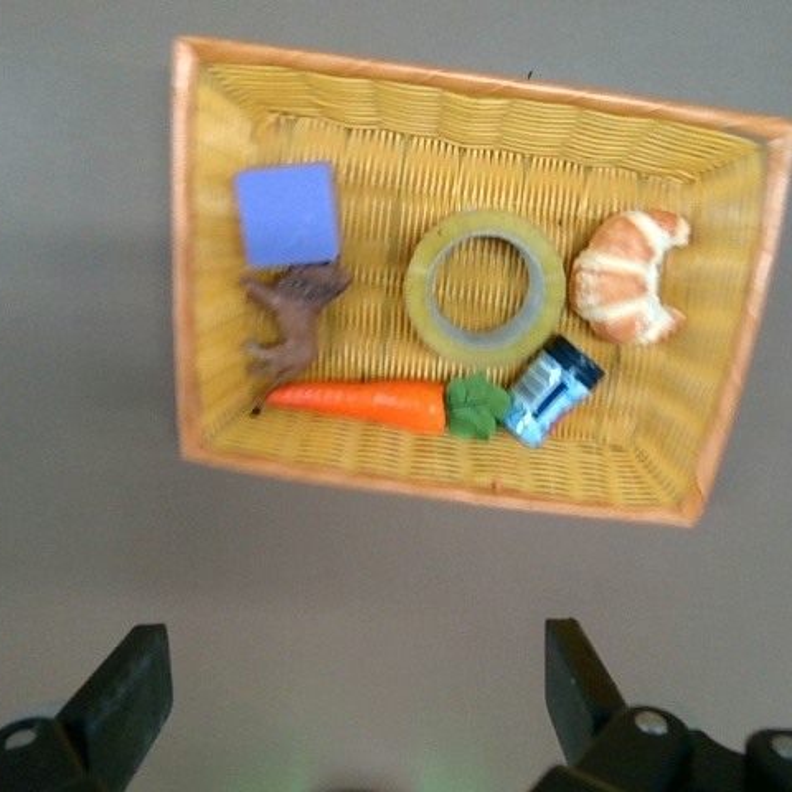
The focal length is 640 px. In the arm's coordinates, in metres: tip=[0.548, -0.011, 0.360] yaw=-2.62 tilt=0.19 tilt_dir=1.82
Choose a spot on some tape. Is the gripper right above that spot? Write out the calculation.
Tape: at (505, 345)
Spot straight below the gripper: (405, 342)
Gap right in the image: about 0.072 m
Gap up in the image: about 0.007 m
Image right, in the arm's axes = (cos(yaw), sin(yaw)) = (cos(-2.62), sin(-2.62)) = (-0.867, -0.498)
Image up, in the arm's axes = (-sin(yaw), cos(yaw)) = (0.498, -0.867)
Move = gap right * image right + gap up * image up = 0.072 * (-0.867, -0.498) + 0.007 * (0.498, -0.867) = (-0.059, -0.042) m
New position = tip + move = (0.548, -0.011) + (-0.059, -0.042) = (0.489, -0.053) m
Distance to move = sqrt((-0.059)^2 + (-0.042)^2) = 0.072 m
Lined up (within 0.02 m)? 0.072 >= 0.02, so no
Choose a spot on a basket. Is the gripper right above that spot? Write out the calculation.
Basket: at (424, 144)
Spot straight below the gripper: (405, 342)
Gap right in the image: about 0.014 m
Gap up in the image: about 0.145 m
Image right, in the arm's axes = (cos(yaw), sin(yaw)) = (cos(-2.62), sin(-2.62)) = (-0.867, -0.498)
Image up, in the arm's axes = (-sin(yaw), cos(yaw)) = (0.498, -0.867)
Move = gap right * image right + gap up * image up = 0.014 * (-0.867, -0.498) + 0.145 * (0.498, -0.867) = (0.060, -0.133) m
New position = tip + move = (0.548, -0.011) + (0.060, -0.133) = (0.608, -0.144) m
Distance to move = sqrt(0.060^2 + (-0.133)^2) = 0.146 m
Lined up (within 0.02 m)? 0.146 >= 0.02, so no
